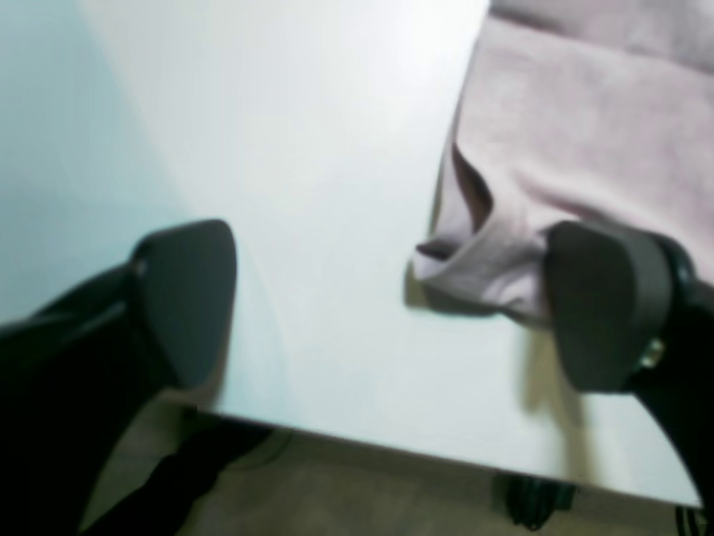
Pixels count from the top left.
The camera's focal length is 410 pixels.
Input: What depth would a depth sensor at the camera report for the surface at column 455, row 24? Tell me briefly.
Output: The surface at column 455, row 24 sits about 10.8 centimeters away.
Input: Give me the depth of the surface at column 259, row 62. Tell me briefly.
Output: 11.6 centimeters from the camera.
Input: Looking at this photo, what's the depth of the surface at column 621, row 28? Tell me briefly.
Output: Approximately 10.4 centimeters.
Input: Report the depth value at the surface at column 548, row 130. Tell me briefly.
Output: Maybe 10.8 centimeters.
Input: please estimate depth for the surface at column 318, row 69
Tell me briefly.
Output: Depth: 11.4 centimeters.
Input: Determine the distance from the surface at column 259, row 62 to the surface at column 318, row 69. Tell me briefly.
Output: roughly 1.7 centimeters
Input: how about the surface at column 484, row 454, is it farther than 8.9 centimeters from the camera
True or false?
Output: true
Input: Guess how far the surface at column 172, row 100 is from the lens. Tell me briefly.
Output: I'd estimate 12.1 centimeters.
